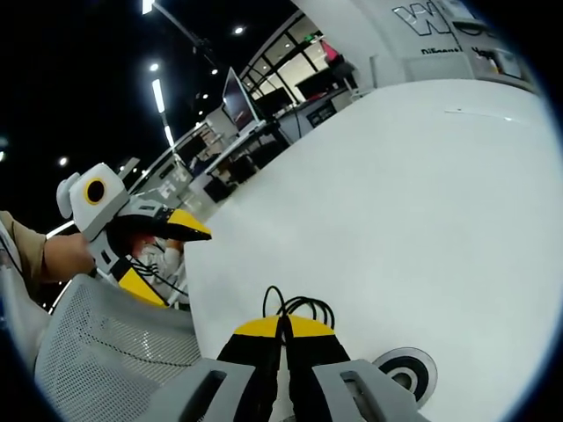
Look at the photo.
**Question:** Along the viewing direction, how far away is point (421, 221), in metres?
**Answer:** Approximately 0.131 m.

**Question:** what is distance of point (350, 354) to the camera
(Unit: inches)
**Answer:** I'd say 3.7 in.

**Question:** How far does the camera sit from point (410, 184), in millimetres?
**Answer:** Estimated at 169 mm.

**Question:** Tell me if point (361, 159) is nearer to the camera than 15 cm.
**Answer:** No

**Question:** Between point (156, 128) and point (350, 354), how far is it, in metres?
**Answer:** It comes to 4.425 m.

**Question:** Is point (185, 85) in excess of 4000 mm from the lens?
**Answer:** No

